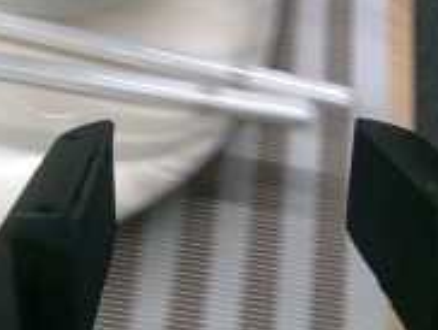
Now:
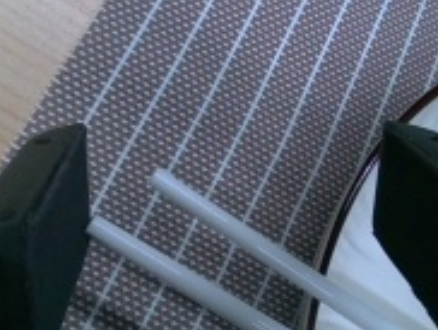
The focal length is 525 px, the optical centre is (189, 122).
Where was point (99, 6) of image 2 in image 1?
out of view
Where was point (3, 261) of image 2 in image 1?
on the gripper
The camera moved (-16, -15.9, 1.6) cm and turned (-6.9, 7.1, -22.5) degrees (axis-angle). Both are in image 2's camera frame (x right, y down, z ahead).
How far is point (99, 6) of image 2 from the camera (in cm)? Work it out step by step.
Same point in image 1: out of view, so can't triangulate
Depth by eye ≈ 14.3 cm
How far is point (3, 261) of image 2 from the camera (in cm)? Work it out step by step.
Same point in image 1: it moves with the camera, so can't triangulate
Depth by eye ≈ 6.6 cm
